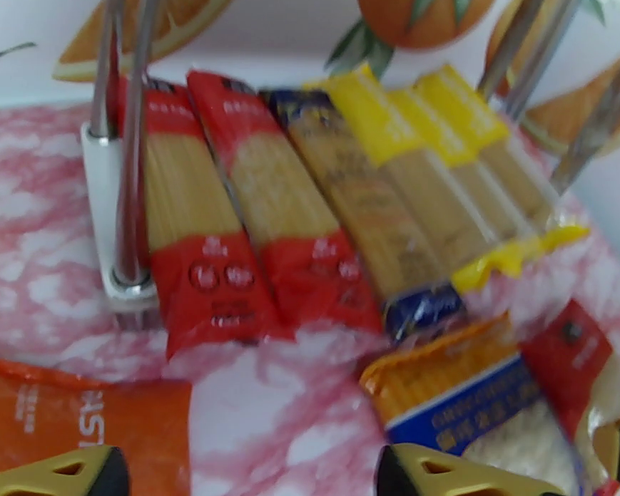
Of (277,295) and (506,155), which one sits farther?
(506,155)

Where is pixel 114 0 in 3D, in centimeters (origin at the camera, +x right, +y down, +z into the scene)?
(-13.6, -17.9, 29.1)

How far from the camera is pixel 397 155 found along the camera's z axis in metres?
0.450

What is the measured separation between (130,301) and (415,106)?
0.393 m

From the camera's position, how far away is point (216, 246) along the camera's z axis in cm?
31.1

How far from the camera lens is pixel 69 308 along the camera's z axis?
0.354m

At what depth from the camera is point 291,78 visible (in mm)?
653

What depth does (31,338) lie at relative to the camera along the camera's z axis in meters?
0.326

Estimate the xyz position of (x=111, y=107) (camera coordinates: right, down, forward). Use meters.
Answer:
(-0.166, -0.120, 0.371)

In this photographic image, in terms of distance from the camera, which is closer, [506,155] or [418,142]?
[418,142]

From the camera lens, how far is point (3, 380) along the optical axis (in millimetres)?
257

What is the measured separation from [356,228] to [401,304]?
0.071 m

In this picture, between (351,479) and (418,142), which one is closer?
(351,479)

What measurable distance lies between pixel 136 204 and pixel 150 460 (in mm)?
162

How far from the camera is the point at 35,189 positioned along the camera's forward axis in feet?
1.357

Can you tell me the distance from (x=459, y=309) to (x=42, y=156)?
427 mm

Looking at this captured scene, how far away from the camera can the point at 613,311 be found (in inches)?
22.91

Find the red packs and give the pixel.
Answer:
[205,207]
